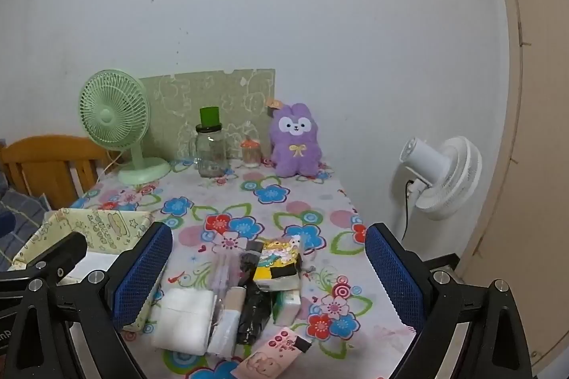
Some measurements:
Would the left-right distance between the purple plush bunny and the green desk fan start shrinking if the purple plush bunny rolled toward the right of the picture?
No.
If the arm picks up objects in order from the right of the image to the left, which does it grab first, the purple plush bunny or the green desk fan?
The purple plush bunny.
